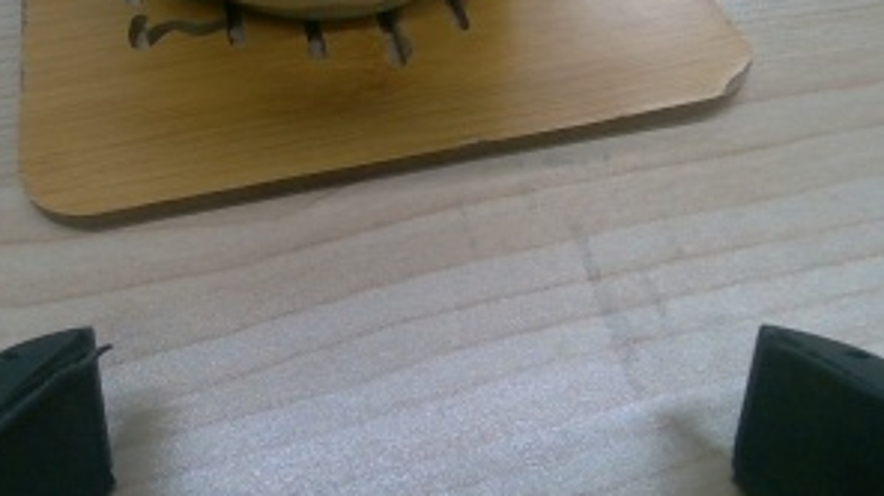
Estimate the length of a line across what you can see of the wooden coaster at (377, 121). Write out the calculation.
Actual size ≈ 13.8 cm
Edges: (22, 86), (727, 86)
Size in the image = 727 - 22 = 705 px
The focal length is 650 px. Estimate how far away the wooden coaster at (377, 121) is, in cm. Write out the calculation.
Depth = focal length × actual size / size in the image = 650 × 13.8 / 705 = 12.7 cm
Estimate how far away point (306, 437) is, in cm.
9.9
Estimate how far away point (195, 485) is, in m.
0.096
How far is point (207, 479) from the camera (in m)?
0.096
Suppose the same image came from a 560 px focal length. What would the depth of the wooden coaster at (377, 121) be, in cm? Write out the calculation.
Depth = focal length × actual size / size in the image = 560 × 13.8 / 705 = 11.0 cm
